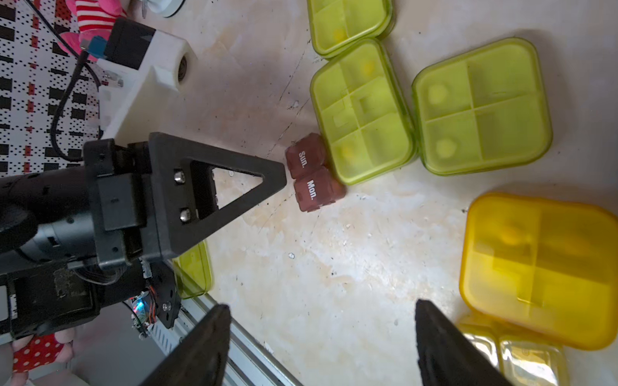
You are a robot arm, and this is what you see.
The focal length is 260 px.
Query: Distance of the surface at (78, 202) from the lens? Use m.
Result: Estimated at 0.161 meters.
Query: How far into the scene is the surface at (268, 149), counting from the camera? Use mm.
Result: The surface at (268, 149) sits about 283 millimeters away.
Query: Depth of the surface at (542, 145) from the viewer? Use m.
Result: The depth is 0.137 meters.
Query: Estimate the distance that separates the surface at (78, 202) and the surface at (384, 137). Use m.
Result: My estimate is 0.199 meters.
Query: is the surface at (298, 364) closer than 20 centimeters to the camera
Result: No
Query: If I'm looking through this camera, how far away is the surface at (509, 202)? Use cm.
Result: That's 14.8 centimeters.
